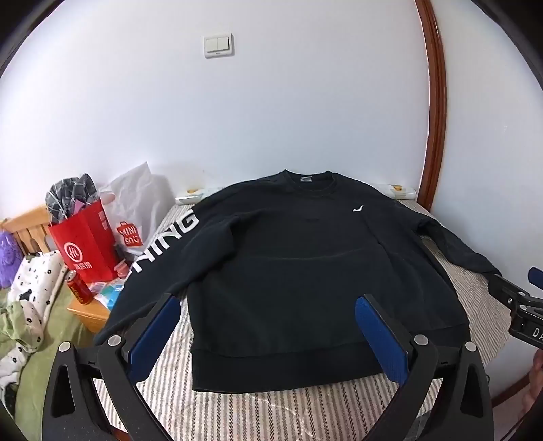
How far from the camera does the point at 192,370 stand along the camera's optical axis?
224 millimetres

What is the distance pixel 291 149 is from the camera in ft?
1.943

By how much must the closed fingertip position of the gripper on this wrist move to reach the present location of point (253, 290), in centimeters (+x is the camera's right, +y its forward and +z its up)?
(-2.5, 19.8, -5.6)

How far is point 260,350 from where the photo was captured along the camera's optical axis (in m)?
0.247

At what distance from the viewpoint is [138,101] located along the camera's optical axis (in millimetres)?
462

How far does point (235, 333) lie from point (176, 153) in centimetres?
55.4

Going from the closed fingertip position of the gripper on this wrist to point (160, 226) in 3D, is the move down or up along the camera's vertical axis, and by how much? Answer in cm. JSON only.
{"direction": "up", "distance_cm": 5.5}

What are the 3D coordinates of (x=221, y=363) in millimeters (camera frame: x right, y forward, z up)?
(-62, 233, -171)

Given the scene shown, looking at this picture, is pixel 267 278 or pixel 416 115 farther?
pixel 416 115

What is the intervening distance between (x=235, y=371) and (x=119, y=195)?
0.558 m

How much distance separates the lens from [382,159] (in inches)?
23.83

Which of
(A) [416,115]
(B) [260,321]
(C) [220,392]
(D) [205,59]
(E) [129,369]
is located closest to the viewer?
(E) [129,369]

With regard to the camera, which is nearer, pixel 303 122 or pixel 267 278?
pixel 267 278

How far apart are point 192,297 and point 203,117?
495 millimetres

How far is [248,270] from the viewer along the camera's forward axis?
1.195 feet

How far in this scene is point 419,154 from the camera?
1.925 feet

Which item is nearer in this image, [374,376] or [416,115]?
[374,376]

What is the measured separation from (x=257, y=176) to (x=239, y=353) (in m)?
0.516

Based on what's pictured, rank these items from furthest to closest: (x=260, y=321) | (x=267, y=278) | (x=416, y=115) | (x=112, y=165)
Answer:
(x=112, y=165) → (x=416, y=115) → (x=267, y=278) → (x=260, y=321)

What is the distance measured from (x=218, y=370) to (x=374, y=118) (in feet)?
2.427

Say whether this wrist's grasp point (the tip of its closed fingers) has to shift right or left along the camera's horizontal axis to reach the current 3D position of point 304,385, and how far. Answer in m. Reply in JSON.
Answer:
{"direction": "right", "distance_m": 0.046}

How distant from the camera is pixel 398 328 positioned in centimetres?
7.0

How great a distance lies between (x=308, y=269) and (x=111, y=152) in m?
0.733

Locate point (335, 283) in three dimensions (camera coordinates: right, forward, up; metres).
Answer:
(0.111, 0.328, -0.082)

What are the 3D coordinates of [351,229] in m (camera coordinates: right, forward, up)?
(0.196, 0.468, 0.009)

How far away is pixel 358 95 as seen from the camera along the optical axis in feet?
1.610

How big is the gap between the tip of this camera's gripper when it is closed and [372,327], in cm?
6.8
